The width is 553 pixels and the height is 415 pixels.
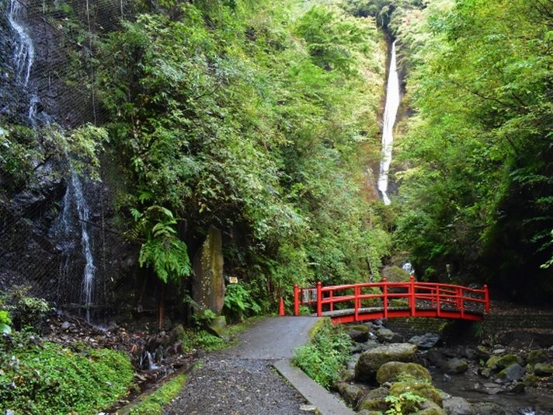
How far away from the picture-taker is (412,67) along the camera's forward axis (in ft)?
109

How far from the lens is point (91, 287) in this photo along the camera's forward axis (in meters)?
7.59

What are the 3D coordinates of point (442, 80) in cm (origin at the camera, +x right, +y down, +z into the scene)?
(523, -400, 1353)

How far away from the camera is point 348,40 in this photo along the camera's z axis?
19486 millimetres

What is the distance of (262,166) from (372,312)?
20.1ft

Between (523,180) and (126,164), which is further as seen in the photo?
(523,180)

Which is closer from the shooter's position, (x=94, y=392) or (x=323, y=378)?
(x=94, y=392)

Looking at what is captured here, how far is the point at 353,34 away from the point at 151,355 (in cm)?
1738

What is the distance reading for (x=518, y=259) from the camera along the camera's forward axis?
14.4 metres

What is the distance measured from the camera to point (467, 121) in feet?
47.1

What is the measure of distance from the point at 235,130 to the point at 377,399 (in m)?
6.30

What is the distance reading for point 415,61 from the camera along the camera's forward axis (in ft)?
87.3

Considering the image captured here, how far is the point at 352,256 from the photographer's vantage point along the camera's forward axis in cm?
1796

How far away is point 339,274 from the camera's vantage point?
1678cm

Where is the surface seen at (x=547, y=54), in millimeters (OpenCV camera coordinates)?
(6175, -3498, 9738)

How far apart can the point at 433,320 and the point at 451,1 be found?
48.7ft

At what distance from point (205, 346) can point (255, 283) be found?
3.52m

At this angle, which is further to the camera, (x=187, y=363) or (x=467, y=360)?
(x=467, y=360)

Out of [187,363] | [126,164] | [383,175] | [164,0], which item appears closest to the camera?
[187,363]

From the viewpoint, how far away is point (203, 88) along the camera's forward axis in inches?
372

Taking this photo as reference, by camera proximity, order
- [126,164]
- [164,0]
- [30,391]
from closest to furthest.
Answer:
[30,391], [126,164], [164,0]

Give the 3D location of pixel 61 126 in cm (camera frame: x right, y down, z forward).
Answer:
(-392, -148, 798)

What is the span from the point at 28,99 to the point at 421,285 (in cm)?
1267
